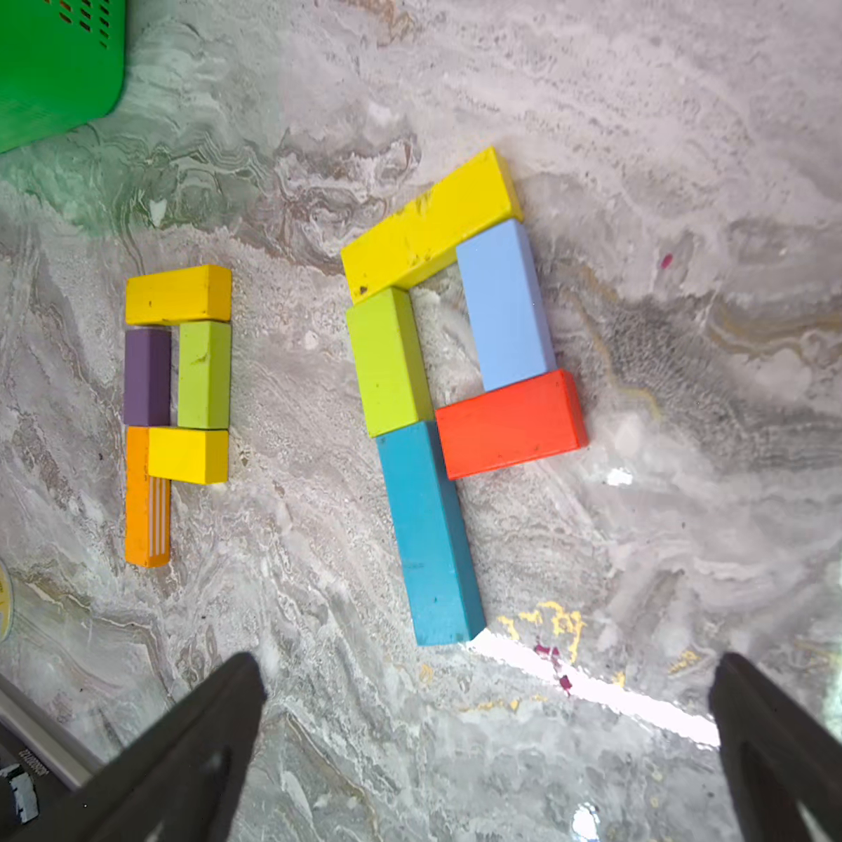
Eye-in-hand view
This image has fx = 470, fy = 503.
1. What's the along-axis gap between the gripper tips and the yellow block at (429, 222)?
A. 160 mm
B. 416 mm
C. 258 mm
A
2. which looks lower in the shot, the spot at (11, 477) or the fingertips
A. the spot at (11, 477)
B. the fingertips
B
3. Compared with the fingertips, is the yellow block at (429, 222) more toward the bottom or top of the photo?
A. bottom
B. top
B
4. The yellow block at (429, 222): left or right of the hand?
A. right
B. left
B
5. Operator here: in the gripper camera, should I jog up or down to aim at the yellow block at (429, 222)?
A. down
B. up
B
